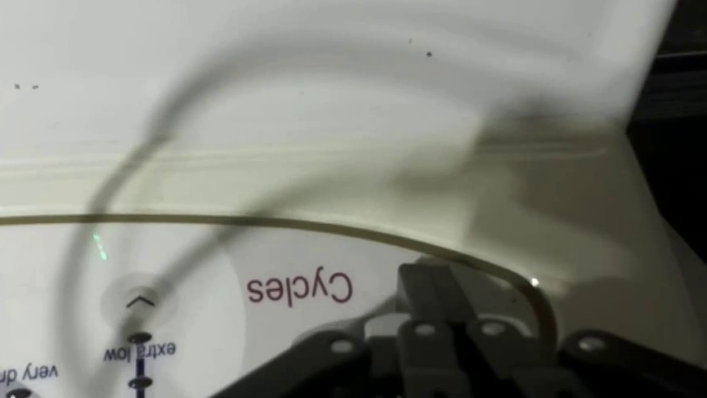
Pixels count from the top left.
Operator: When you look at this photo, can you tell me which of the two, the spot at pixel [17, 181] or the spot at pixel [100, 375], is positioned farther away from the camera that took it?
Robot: the spot at pixel [17, 181]
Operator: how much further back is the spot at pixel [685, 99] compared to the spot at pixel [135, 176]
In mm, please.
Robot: about 990 millimeters
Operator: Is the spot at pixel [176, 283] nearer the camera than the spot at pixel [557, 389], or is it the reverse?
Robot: the spot at pixel [557, 389]
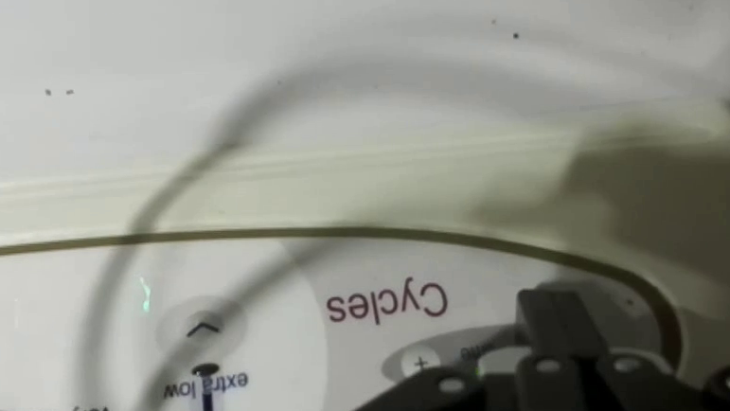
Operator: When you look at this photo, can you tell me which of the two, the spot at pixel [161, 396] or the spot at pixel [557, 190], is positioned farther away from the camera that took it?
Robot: the spot at pixel [557, 190]
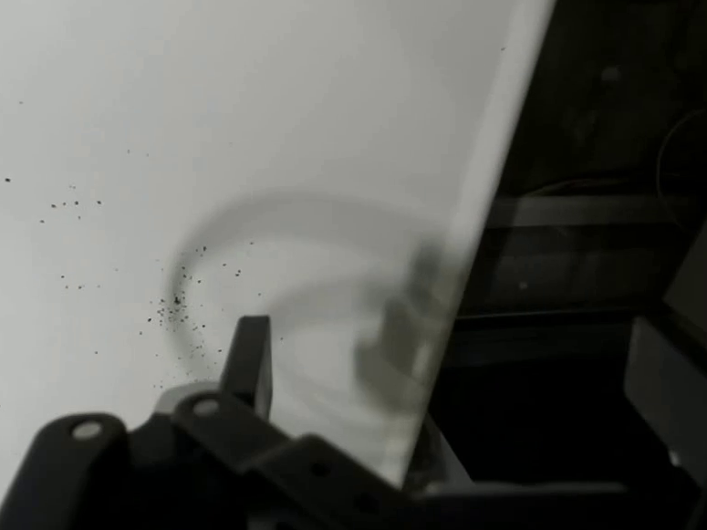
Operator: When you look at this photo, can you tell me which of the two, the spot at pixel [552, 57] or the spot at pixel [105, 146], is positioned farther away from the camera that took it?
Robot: the spot at pixel [552, 57]
